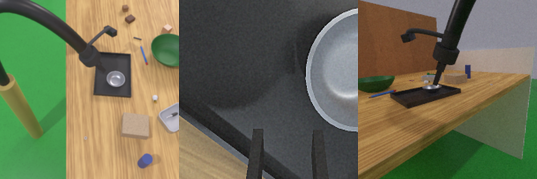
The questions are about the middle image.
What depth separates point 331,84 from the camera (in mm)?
206

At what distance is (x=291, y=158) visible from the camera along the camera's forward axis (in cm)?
21.6

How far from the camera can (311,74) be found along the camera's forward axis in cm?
18.8

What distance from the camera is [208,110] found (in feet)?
0.64

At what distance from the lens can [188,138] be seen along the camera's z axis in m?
0.20

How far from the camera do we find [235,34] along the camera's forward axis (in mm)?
189

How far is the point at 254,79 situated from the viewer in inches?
7.80

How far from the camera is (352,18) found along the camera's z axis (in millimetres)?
185

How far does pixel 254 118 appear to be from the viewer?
0.20m
